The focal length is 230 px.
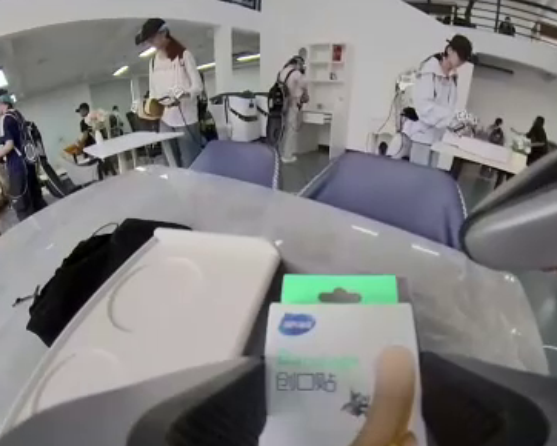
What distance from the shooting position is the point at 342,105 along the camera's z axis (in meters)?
3.436

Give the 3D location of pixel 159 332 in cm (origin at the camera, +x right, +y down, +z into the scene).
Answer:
(-8.5, 7.2, 14.7)

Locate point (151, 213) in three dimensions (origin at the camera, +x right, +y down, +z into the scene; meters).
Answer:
(-0.265, -0.024, 0.481)

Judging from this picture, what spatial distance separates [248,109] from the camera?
3.567 metres

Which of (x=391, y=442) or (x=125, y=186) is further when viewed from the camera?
(x=125, y=186)

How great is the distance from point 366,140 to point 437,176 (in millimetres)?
3440

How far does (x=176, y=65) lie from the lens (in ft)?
5.080

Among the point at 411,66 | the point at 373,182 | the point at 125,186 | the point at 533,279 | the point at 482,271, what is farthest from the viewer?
the point at 411,66

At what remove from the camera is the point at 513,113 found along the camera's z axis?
2.772 meters

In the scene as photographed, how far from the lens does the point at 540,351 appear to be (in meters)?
0.122

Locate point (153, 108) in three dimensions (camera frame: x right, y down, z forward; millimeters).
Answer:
(-958, -850, 1648)

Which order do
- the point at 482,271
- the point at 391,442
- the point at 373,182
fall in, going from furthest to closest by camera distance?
1. the point at 373,182
2. the point at 482,271
3. the point at 391,442

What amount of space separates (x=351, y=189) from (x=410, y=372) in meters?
0.451

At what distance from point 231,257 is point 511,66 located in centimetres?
558.2

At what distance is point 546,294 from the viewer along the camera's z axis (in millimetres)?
864

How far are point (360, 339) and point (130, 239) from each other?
1.233 ft

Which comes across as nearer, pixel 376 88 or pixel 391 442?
pixel 391 442

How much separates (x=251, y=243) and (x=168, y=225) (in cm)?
22.7

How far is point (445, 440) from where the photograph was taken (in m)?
0.044

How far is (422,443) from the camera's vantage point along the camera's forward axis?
0.053 meters

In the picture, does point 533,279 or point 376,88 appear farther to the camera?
point 376,88

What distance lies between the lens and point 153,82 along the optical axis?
162.1 cm

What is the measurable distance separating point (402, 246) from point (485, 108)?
507.2 centimetres
